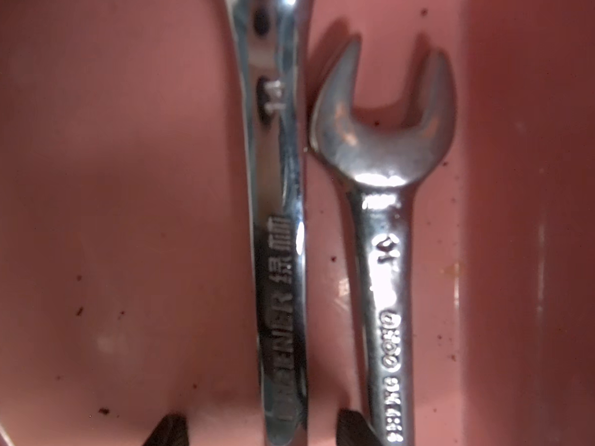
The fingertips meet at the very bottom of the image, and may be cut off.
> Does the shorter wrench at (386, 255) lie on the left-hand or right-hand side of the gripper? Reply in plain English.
The shorter wrench at (386, 255) is positioned to the gripper's right.
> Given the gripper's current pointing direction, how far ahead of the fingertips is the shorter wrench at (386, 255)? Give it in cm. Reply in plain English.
Counting only the direction the gripper points, the shorter wrench at (386, 255) is ahead of the jaw tips by 0.5 cm.
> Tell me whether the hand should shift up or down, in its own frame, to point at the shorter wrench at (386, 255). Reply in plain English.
In the gripper's own frame, the vertical direction toward the shorter wrench at (386, 255) is up.
